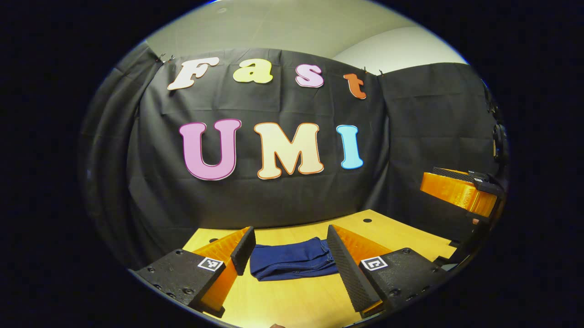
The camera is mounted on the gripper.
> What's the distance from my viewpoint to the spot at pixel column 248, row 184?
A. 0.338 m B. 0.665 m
B. 0.665 m
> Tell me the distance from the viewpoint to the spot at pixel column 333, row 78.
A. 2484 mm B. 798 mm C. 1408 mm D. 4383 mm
B. 798 mm
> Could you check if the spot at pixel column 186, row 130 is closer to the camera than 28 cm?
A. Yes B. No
B. No
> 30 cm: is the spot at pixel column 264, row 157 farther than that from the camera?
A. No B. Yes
B. Yes
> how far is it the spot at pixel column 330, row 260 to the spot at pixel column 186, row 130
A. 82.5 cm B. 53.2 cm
A. 82.5 cm
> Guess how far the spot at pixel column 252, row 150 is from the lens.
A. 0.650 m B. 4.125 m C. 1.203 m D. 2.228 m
A. 0.650 m
